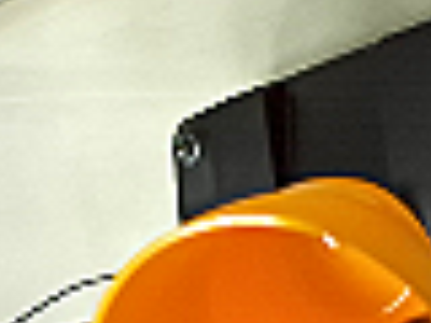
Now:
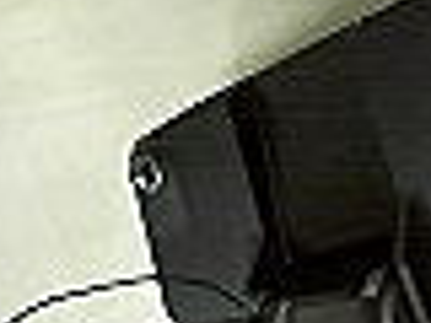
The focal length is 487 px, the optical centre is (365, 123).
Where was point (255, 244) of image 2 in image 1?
hidden
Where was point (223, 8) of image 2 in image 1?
[270, 22]
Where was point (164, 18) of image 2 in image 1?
[217, 26]
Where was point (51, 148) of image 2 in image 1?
[98, 129]
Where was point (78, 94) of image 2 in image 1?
[131, 83]
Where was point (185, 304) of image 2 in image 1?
hidden
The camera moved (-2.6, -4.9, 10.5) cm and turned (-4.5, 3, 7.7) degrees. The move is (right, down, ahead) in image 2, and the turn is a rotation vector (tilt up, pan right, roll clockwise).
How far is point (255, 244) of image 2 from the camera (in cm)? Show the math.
In image 1: hidden, so can't triangulate
Depth by eye ≈ 59.6 cm
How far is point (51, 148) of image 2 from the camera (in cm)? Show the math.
In image 1: (98, 129)
Lens distortion: small
Without the rotation = (98, 129) rotated by (4.5, -3, -7.7) degrees = (65, 129)
Disparity in y = 129 - 148 = -19 px
Pixels from centre = 129 - 123 = 6 px
Depth = (focal length · move down - pixels from centre · move ahead) / disparity = (487 · (-4.9) - 6 · 10.5) / (-19) = (-2386.3 - 63) / (-19) = -2449.3 / (-19) = 128.9 cm
